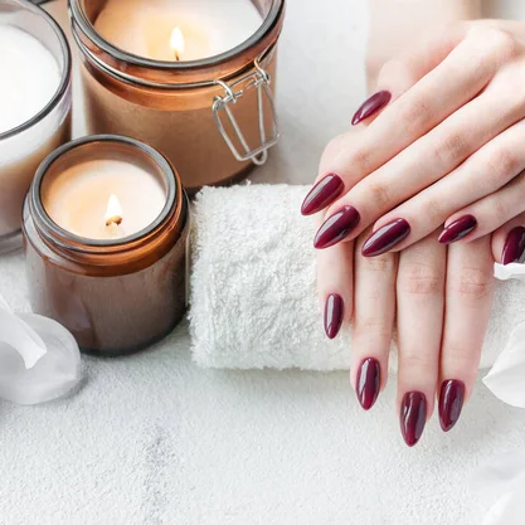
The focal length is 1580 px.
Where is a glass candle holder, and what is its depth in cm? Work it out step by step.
Position in the image: (110, 261)
Opposite edges: (97, 137), (120, 354)
Size in pixels = √((120 − 97)² + (354 − 137)²) = 218 px
Real size ≈ 9.7 cm
Distance = focal length × real size / size in pixels = 1580 × 9.7 / 218 = 70.3 cm
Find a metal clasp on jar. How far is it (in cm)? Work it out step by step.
Position in the image: (232, 100)
Opposite edges: (254, 61), (256, 164)
Size in pixels = √((256 − 254)² + (164 − 61)²) = 103 px
Real size ≈ 4.7 cm
Distance = focal length × real size / size in pixels = 1580 × 4.7 / 103 = 72.1 cm
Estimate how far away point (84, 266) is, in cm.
68.0
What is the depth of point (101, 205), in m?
0.706
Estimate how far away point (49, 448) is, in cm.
71.0
